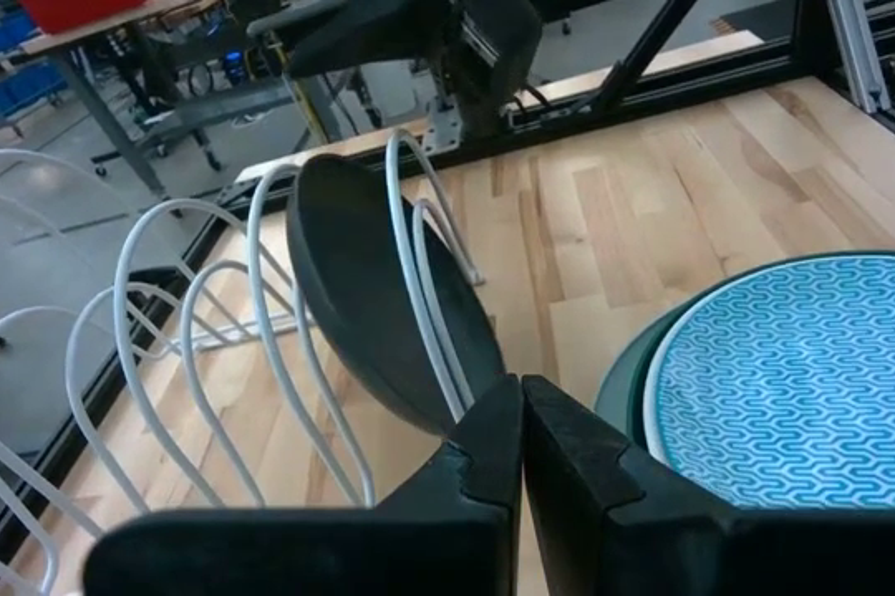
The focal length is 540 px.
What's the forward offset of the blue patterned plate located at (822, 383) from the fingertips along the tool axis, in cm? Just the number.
15.4
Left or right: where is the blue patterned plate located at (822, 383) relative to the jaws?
right
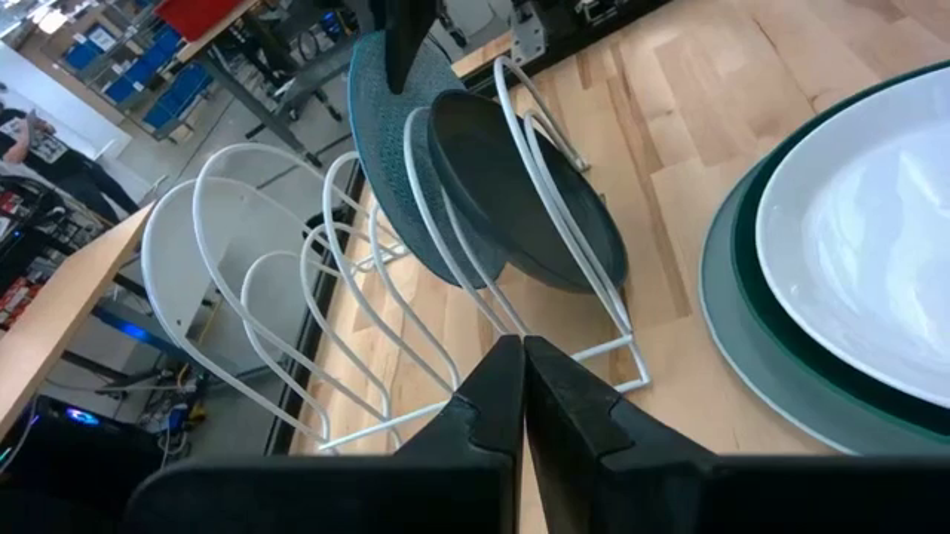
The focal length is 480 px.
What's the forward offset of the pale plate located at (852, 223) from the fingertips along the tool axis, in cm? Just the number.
20.8
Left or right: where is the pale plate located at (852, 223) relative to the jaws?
right
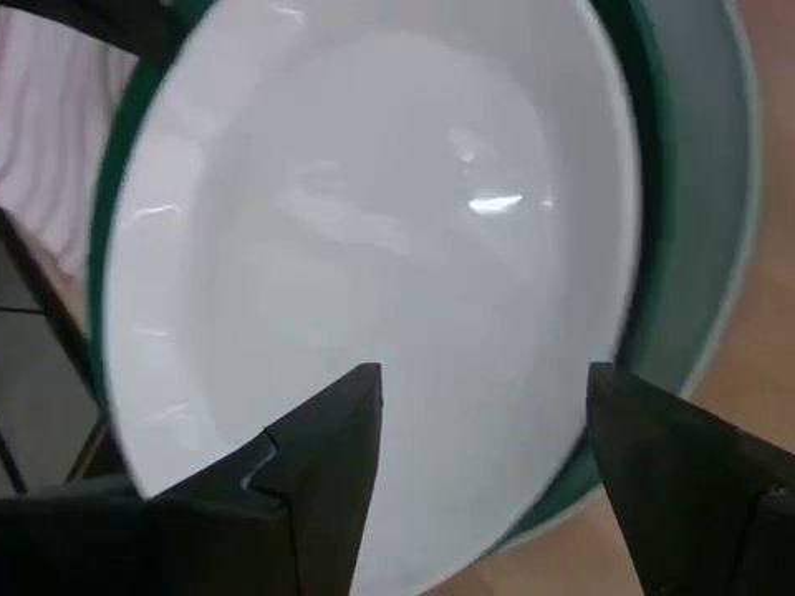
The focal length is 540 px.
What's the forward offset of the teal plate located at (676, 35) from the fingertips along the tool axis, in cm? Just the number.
7.8
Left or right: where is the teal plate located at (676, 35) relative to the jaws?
right
